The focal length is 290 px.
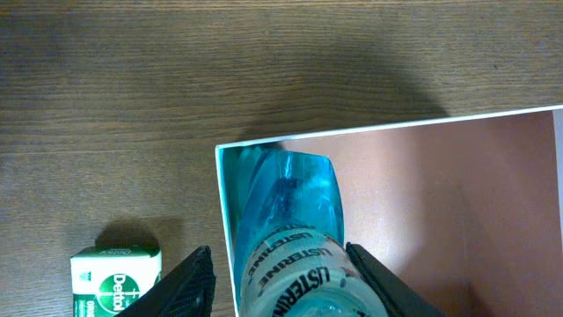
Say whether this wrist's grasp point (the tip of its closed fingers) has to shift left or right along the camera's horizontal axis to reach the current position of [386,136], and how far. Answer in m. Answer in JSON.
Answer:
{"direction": "right", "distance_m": 0.088}

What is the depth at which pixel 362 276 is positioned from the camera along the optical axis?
2.89 inches

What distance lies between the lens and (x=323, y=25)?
0.23 meters

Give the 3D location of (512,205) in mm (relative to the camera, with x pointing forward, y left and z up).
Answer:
(194, -158, -32)

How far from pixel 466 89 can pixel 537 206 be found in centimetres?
11.1

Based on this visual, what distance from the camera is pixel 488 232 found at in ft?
0.73

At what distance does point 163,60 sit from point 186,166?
3.33 inches

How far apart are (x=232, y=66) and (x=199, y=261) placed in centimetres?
17.8

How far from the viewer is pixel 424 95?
240 mm

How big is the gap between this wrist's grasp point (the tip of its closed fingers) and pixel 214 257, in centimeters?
15.1

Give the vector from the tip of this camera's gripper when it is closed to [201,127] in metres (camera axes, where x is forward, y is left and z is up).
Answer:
(0.130, 0.062, 0.059)

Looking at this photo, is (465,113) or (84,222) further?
(465,113)

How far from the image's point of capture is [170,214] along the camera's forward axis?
22.5 centimetres

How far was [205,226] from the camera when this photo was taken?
0.747ft

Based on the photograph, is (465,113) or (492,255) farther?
(465,113)

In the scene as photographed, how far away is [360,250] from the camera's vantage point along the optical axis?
0.279 feet

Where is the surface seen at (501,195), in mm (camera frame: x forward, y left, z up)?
(203, -157, -27)

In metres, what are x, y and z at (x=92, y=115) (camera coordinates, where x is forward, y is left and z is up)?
(0.218, 0.146, 0.033)

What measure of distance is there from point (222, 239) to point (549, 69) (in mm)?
318

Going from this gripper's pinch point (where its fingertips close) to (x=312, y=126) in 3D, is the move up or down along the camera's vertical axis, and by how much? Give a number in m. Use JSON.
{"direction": "up", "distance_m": 0.060}

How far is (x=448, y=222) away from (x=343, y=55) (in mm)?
169

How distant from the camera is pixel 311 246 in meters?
0.08

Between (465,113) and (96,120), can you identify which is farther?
(465,113)

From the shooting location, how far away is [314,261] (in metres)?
0.07

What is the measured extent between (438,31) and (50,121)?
1.048ft
